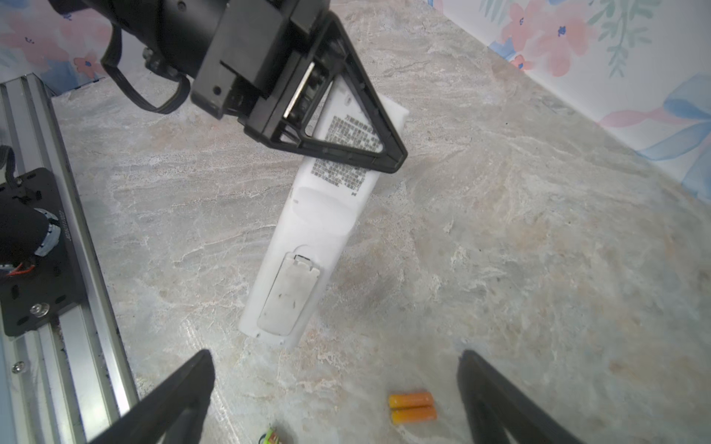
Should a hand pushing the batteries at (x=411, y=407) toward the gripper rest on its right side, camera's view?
yes
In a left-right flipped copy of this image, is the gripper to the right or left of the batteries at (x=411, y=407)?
right
